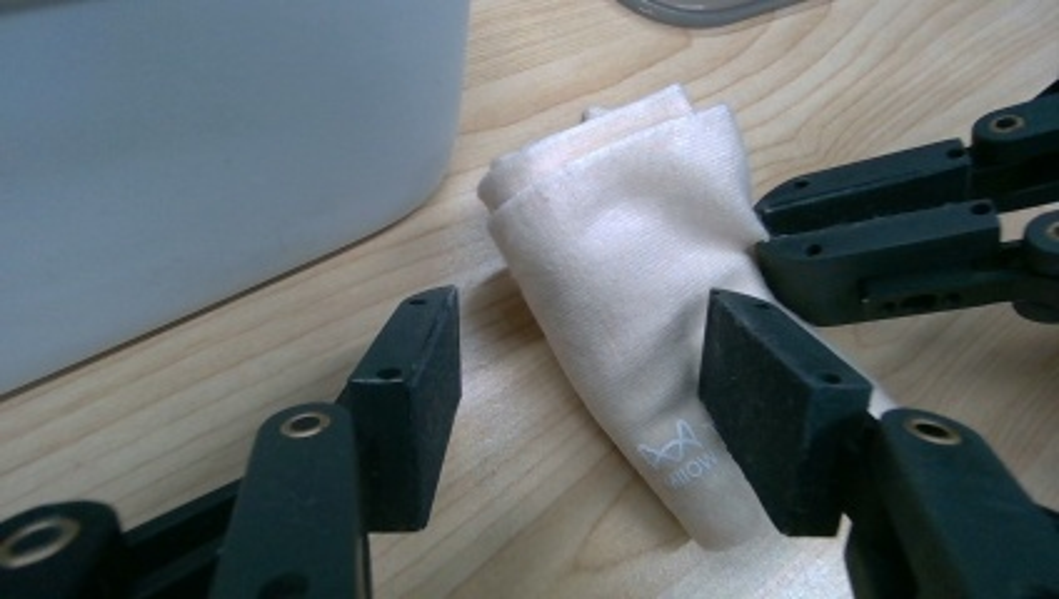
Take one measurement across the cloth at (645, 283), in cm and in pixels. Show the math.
Actual size ≈ 8.6 cm
Opposite edges: (592, 110), (726, 544)
Apparent size = √((726 − 592)² + (544 − 110)²) = 454 px
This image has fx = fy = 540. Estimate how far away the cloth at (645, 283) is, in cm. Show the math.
Depth = focal length × actual size / apparent size = 540 × 8.6 / 454 = 10.2 cm
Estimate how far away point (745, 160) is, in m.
0.109
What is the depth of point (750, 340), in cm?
7.7
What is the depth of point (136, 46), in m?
0.067
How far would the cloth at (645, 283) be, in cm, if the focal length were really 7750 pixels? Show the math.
Depth = focal length × actual size / apparent size = 7750 × 8.6 / 454 = 146.8 cm
